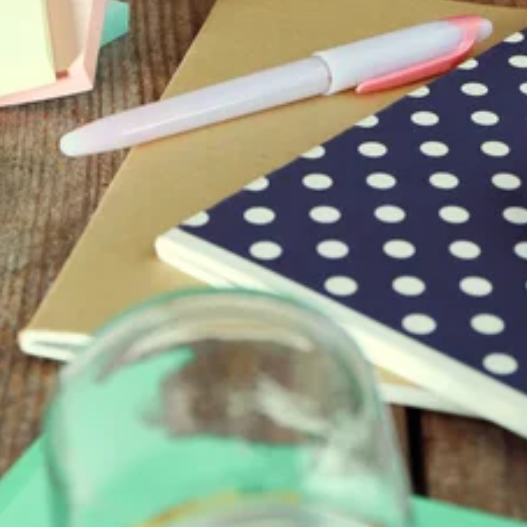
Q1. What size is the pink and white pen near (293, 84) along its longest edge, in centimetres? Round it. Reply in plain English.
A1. around 13 centimeters

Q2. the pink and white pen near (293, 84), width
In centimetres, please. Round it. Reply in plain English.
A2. Around 1 centimeter across.

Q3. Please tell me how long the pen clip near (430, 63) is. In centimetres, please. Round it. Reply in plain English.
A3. around 4 centimeters

